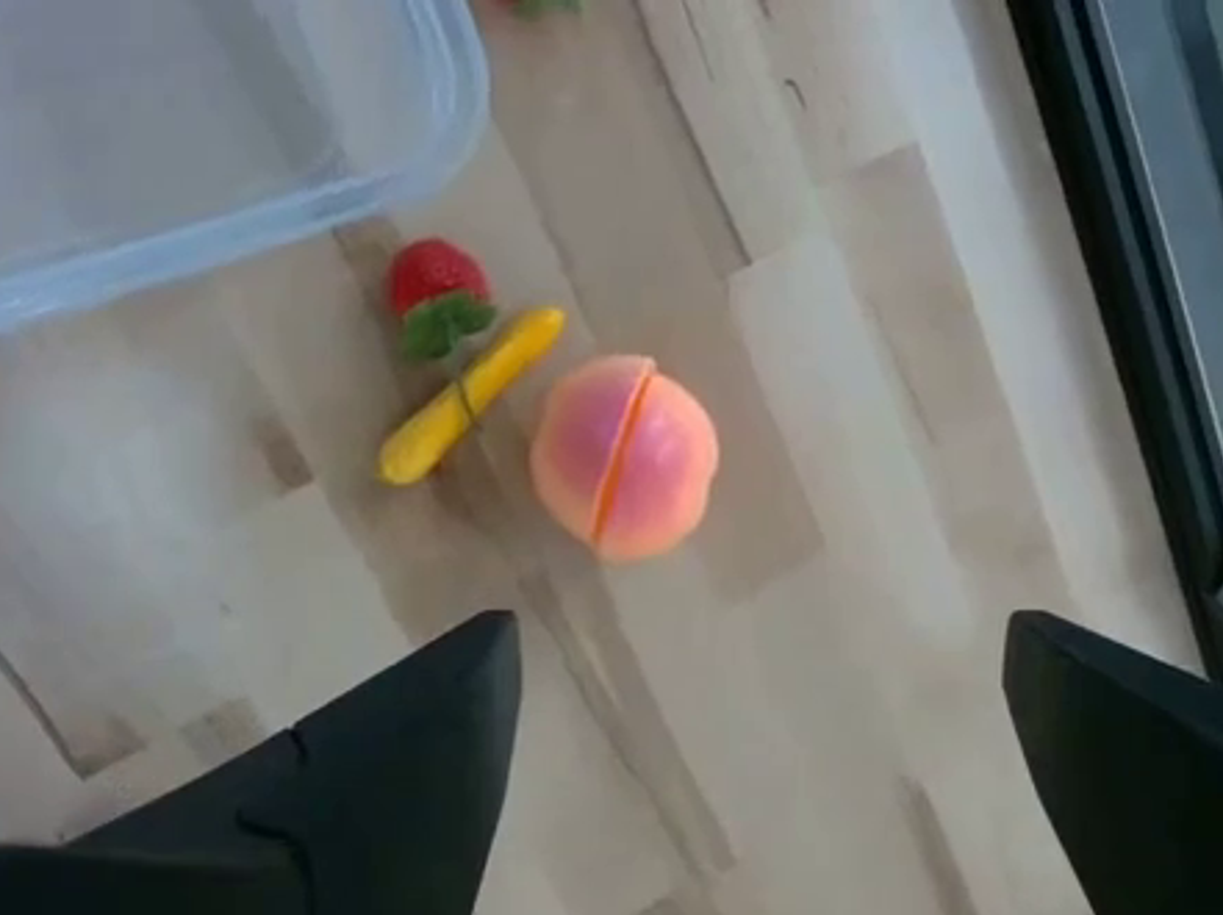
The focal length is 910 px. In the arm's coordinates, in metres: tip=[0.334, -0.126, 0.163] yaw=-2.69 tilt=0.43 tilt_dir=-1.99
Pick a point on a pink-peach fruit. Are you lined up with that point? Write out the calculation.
Pink-peach fruit: pixel (628, 458)
Spot straight below the gripper: (566, 521)
Offset right in the picture: about 0.014 m
Offset up in the picture: about 0.018 m
Picture right, in the arm's axes = (cos(yaw), sin(yaw)) = (cos(-2.69), sin(-2.69)) = (-0.900, -0.436)
Picture up, in the arm's axes = (-sin(yaw), cos(yaw)) = (0.436, -0.900)
Move = offset right * picture right + offset up * picture up = 0.014 * (-0.900, -0.436) + 0.018 * (0.436, -0.900) = (-0.005, -0.022) m
Goal = tip + move = (0.334, -0.126) + (-0.005, -0.022) = (0.329, -0.148) m
Length of the move = sqrt((-0.005)^2 + (-0.022)^2) = 0.023 m
Lined up (within 0.02 m)? 0.023 >= 0.02, so no
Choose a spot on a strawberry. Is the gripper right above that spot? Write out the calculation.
Strawberry: pixel (445, 289)
Spot straight below the gripper: (566, 521)
Offset right in the picture: about -0.029 m
Offset up in the picture: about 0.061 m
Picture right, in the arm's axes = (cos(yaw), sin(yaw)) = (cos(-2.69), sin(-2.69)) = (-0.900, -0.436)
Picture up, in the arm's axes = (-sin(yaw), cos(yaw)) = (0.436, -0.900)
Move = offset right * picture right + offset up * picture up = -0.029 * (-0.900, -0.436) + 0.061 * (0.436, -0.900) = (0.053, -0.042) m
Goal = tip + move = (0.334, -0.126) + (0.053, -0.042) = (0.387, -0.168) m
Length of the move = sqrt(0.053^2 + (-0.042)^2) = 0.068 m
Lined up (within 0.02 m)? 0.068 >= 0.02, so no
